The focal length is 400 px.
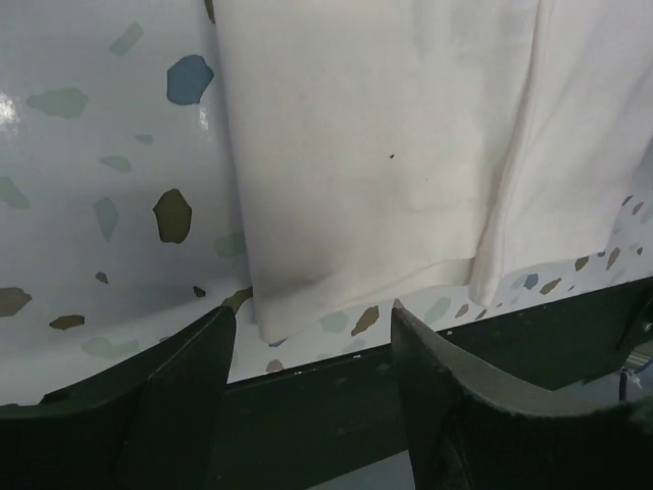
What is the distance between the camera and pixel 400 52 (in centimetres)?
14.2

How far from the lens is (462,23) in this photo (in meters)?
0.15

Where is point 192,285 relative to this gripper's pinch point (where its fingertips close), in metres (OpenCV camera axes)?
(-0.046, -0.010, 0.005)

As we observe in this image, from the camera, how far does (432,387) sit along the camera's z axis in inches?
3.41

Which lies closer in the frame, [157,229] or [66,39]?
[66,39]

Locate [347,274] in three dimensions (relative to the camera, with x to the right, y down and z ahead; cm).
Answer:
(0.7, 1.2, 18.4)

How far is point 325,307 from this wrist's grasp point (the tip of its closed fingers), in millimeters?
41

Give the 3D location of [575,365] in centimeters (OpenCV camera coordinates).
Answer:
(22.3, 10.8, 36.1)

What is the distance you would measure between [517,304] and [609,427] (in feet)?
0.84

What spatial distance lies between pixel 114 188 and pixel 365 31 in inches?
3.80

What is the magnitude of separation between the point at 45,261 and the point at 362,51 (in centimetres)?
12.5

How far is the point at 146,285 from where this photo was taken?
5.70 inches

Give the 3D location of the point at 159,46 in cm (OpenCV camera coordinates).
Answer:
(-4.8, -5.6, 11.0)

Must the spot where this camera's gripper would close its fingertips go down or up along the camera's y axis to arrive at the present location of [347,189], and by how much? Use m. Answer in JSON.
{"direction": "up", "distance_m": 0.048}

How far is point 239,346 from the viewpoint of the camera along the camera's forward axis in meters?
0.18

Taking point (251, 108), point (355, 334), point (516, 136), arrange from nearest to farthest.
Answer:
1. point (251, 108)
2. point (516, 136)
3. point (355, 334)

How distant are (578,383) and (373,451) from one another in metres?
0.24

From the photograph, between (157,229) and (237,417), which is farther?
(237,417)

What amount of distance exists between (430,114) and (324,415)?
172mm

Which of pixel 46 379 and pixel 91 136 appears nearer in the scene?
pixel 91 136

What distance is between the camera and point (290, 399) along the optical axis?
0.692ft

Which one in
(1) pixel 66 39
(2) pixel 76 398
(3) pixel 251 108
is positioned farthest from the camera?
(3) pixel 251 108

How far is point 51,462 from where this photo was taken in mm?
53

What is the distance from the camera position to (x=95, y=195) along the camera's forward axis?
0.401 ft

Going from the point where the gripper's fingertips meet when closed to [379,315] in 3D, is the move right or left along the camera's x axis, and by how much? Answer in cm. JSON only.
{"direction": "right", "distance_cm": 3.3}

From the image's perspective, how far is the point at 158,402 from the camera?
0.264ft
